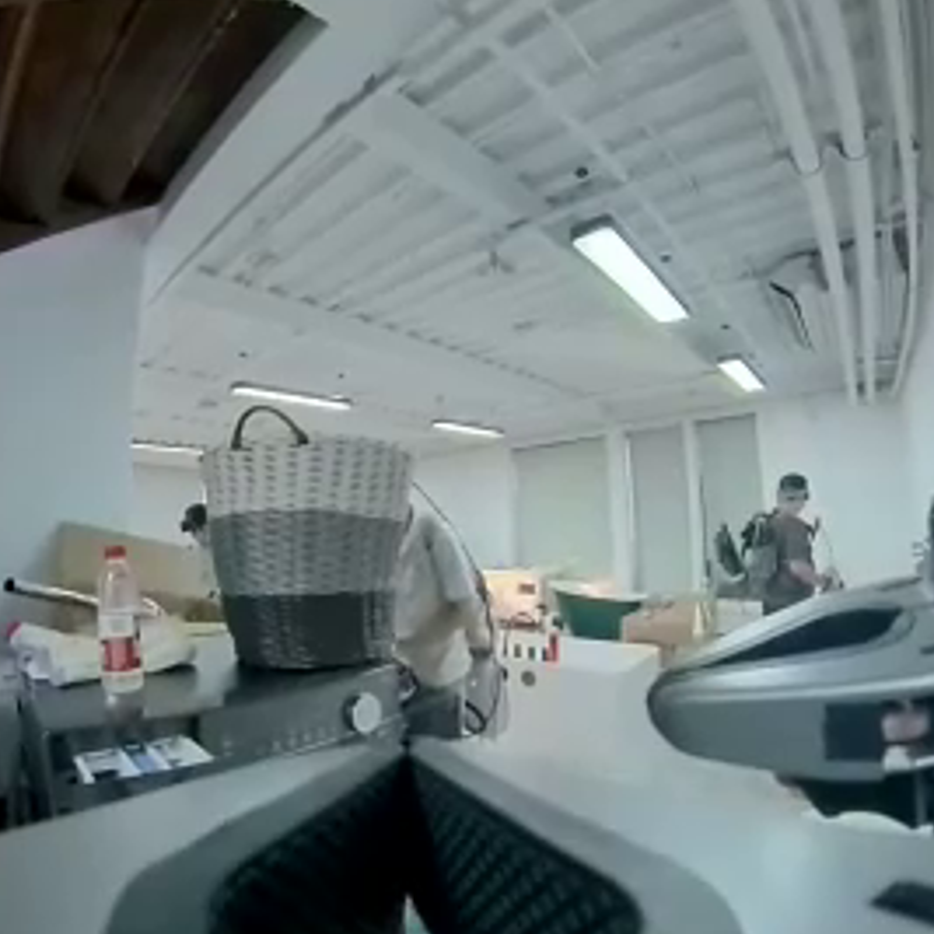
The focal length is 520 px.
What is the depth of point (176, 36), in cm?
111.9
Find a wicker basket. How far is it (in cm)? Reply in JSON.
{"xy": [302, 564], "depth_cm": 89.8}
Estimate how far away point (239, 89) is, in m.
1.517
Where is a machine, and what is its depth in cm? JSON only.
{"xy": [218, 718], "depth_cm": 67.3}
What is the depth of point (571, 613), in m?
4.992
